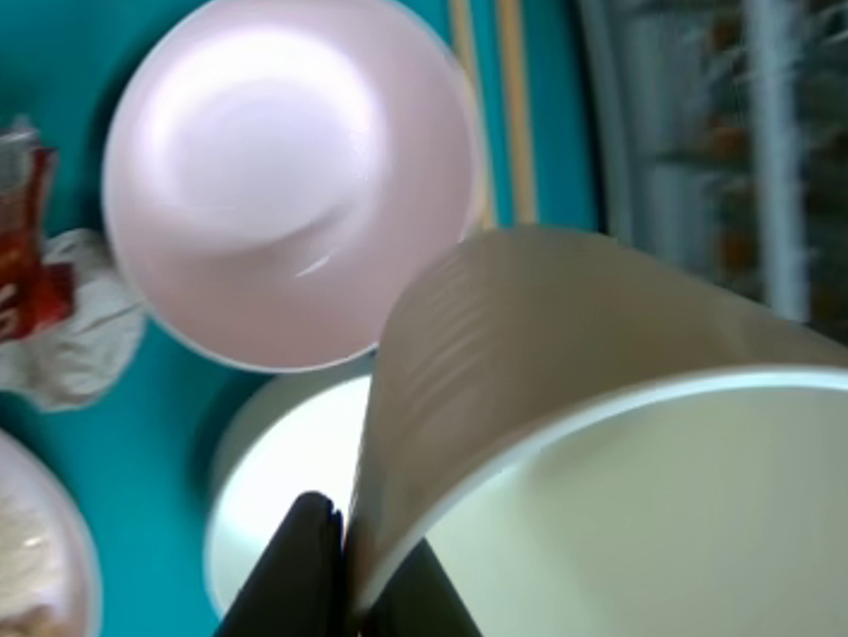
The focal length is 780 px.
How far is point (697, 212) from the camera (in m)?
0.274
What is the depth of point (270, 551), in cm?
7.7
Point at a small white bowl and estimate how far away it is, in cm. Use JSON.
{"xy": [291, 164], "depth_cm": 27.9}
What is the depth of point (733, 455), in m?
0.118
